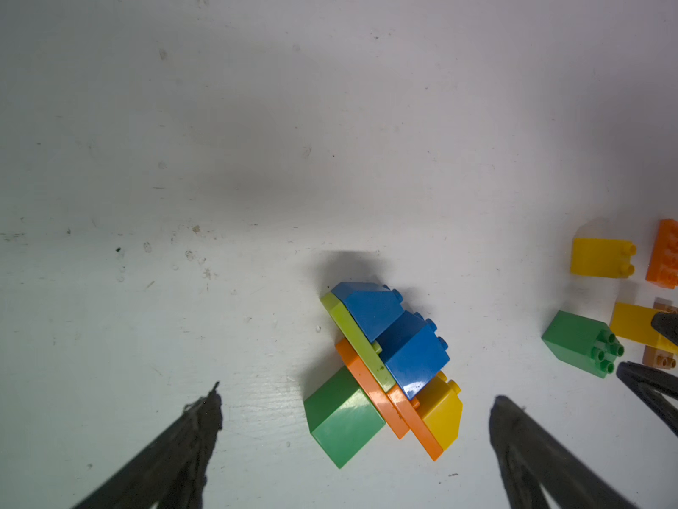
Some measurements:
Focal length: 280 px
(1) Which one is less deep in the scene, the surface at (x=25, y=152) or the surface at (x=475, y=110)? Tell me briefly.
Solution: That would be the surface at (x=25, y=152).
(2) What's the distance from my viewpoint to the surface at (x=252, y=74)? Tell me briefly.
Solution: I'd say 0.177 meters.
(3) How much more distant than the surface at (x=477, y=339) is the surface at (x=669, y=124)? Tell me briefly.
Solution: The surface at (x=669, y=124) is 0.043 meters farther back.
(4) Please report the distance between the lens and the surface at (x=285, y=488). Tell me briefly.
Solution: 0.203 meters, roughly.
